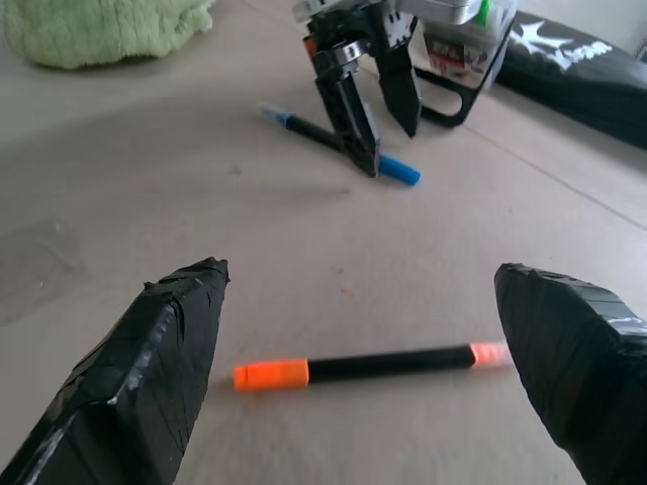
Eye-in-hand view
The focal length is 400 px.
Prompt: At what distance from the camera does the spot at column 603, row 251 appear? [centimeters] Round it. Leave out the unit.
Response: 24

Prompt: At what distance from the camera does the pen holder at column 460, row 50 appear? [centimeters] Round it. Leave out the unit.
Response: 30

Prompt: At what distance from the camera does the spot at column 582, row 46 appear? [centimeters] Round it. Leave out the unit.
Response: 38

Prompt: At what distance from the camera does the spot at column 261, row 338 appear? [centimeters] Round it. Leave out the unit.
Response: 18

Prompt: At what distance from the camera does the spot at column 460, row 298 appear? [centimeters] Round it. Leave out the unit.
Response: 21

Prompt: At what distance from the camera does the spot at column 198, row 307 appear? [centimeters] Round it. Leave out the unit.
Response: 8

Prompt: depth from camera for the spot at column 505, row 89
[centimeters] Round it. Leave out the unit.
Response: 38

Prompt: Tell me how far into the scene the spot at column 186, row 198 sits, measured from the camera. [centimeters] Round it. Leave out the unit.
Response: 23

